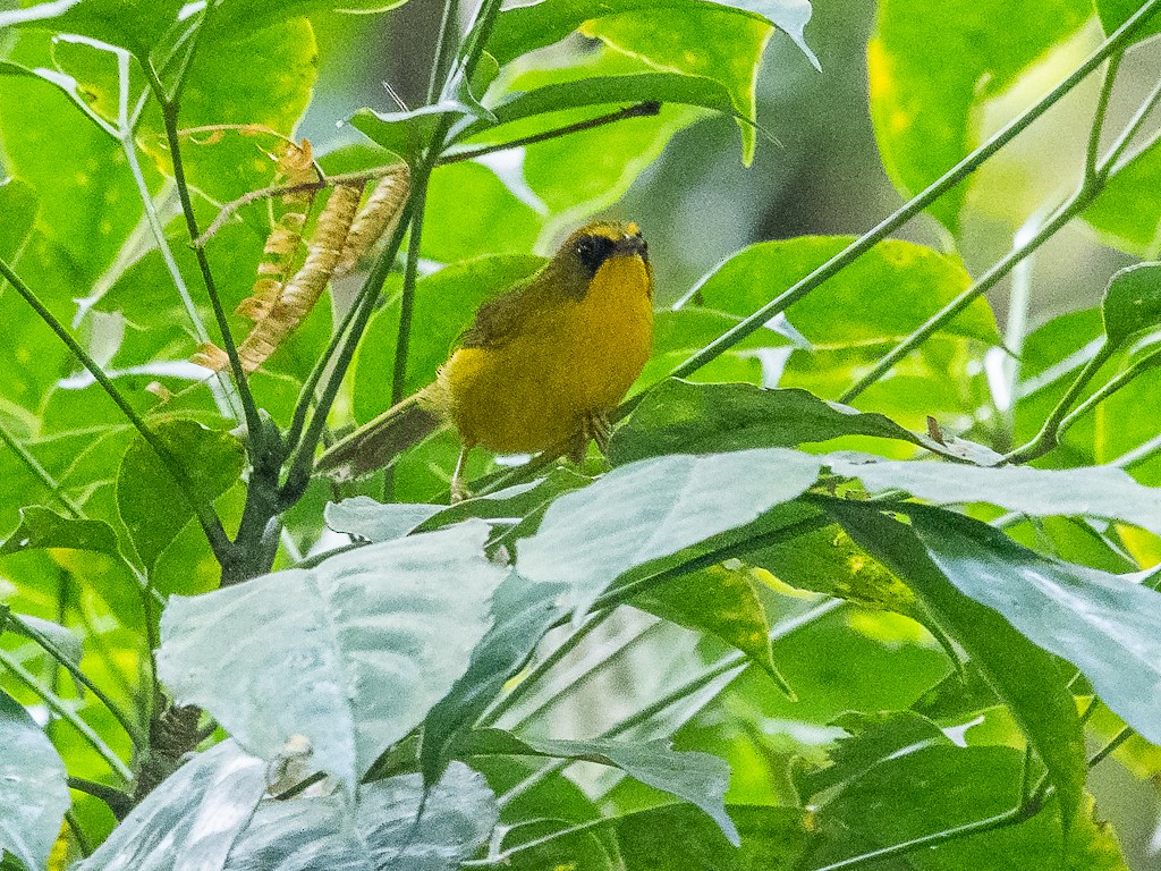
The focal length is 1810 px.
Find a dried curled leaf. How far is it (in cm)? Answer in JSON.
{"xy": [303, 285], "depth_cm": 63.8}
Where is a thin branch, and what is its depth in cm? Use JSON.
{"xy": [205, 268], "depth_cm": 57.5}
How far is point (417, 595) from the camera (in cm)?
40.0
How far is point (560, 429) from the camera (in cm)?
84.8
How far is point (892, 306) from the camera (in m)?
0.721
